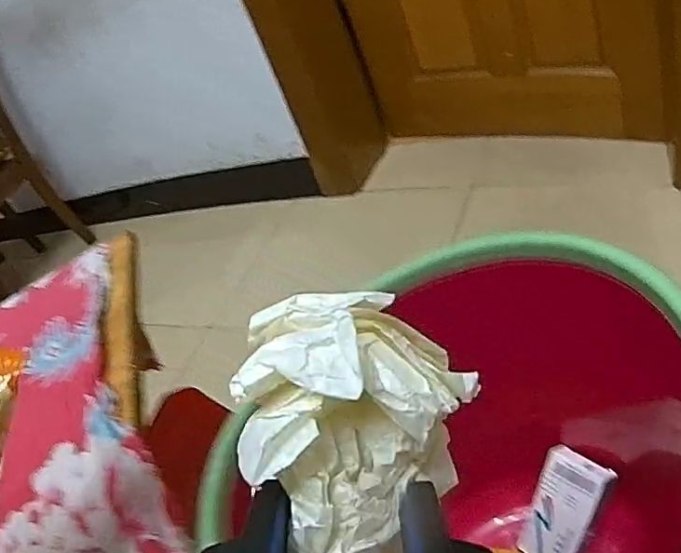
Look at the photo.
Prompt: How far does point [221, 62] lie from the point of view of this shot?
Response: 1.38 meters

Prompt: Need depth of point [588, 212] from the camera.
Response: 1.15 meters

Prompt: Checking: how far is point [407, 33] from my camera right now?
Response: 1.40 meters

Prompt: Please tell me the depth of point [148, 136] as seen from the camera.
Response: 1.64 meters

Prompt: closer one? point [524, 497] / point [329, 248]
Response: point [524, 497]

